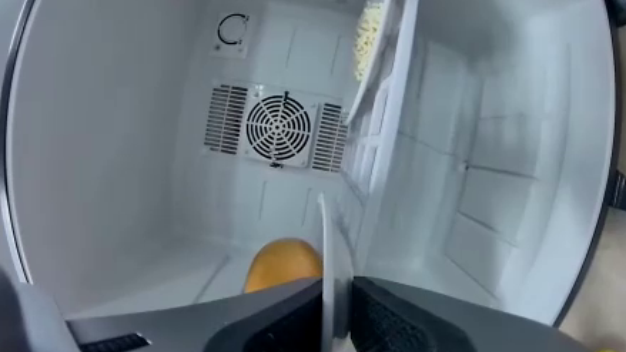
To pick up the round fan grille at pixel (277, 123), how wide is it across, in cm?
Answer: 7.8 cm
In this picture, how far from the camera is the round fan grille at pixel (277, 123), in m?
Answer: 0.247 m
